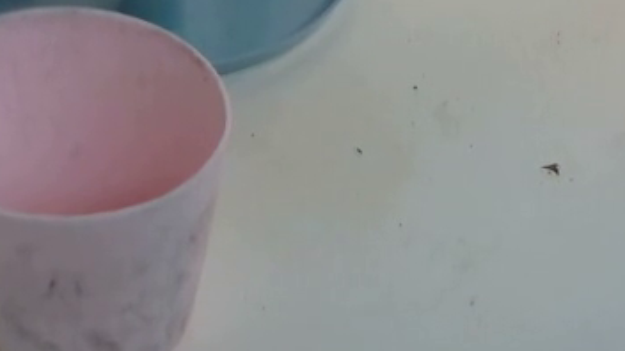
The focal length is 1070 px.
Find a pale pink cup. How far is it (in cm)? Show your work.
Location: (63, 132)
Edges: (13, 12), (171, 349)
Span in the image = √((171 - 13)² + (349 - 12)²) = 372 px
True span ≈ 10.4 cm
Depth = focal length × true span / span in the image = 1070 × 10.4 / 372 = 29.9 cm
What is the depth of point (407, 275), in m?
0.38
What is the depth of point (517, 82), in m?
0.45
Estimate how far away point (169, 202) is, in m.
0.26
